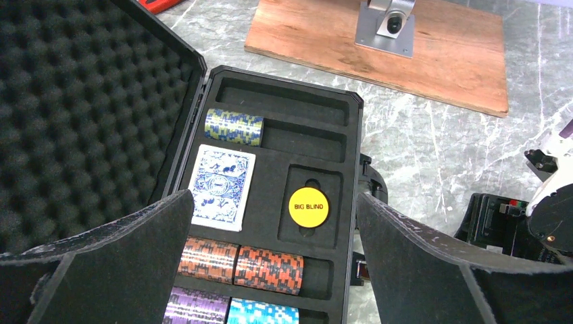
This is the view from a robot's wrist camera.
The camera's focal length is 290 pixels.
**Question:** Does the width of the blue-backed card deck at [223, 167] exceed 2.7 centimeters? (Y/N)
**Answer:** Y.

**Question:** To pick up the yellow disc at [307, 202], how wide is it across, in cm?
**Answer:** Maybe 4.8 centimeters.

**Question:** the depth at the yellow disc at [307, 202], in cm?
**Answer:** About 34.9 centimeters.

**Question:** Tell me the distance from the viewpoint to the blue-backed card deck at [223, 167]. (in cm)
**Answer:** It's about 33.2 centimeters away.

